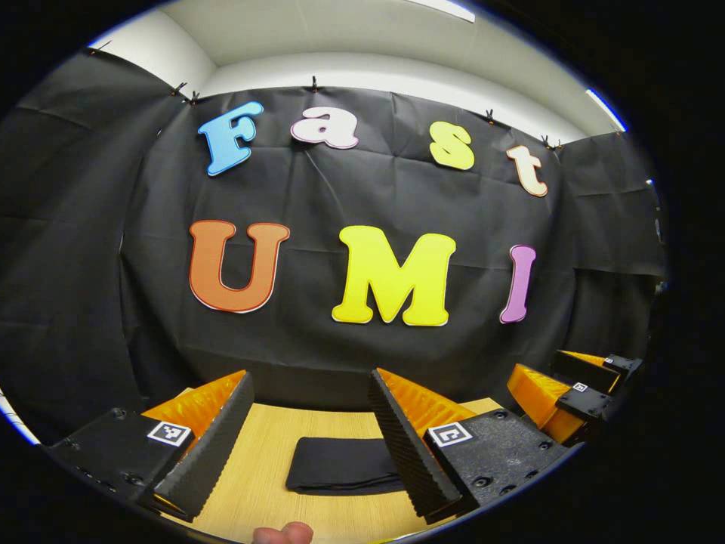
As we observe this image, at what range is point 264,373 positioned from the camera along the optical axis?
0.593 m

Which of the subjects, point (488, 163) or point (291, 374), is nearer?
point (291, 374)

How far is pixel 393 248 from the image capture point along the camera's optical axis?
0.665 metres

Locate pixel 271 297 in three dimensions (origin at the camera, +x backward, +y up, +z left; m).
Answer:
(-0.614, -0.078, 0.244)

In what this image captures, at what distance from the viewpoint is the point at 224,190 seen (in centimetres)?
62.2

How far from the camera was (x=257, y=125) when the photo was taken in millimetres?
633

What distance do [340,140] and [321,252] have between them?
41.5cm

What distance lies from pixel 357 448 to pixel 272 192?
0.826 m

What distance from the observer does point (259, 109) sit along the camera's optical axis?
2.060 feet

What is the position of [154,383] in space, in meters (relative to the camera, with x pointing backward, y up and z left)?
(-0.530, -0.463, 0.719)

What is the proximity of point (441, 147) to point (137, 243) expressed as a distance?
3.572ft

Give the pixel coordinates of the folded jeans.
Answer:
(343,465)

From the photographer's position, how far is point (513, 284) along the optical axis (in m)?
0.705

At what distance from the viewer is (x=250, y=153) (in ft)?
2.058

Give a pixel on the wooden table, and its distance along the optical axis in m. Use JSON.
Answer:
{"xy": [258, 453], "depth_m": 0.354}

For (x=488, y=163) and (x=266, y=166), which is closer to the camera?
(x=266, y=166)

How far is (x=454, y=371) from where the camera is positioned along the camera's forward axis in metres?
0.688

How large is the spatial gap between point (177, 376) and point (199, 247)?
51.3 cm

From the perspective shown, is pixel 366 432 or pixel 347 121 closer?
pixel 366 432
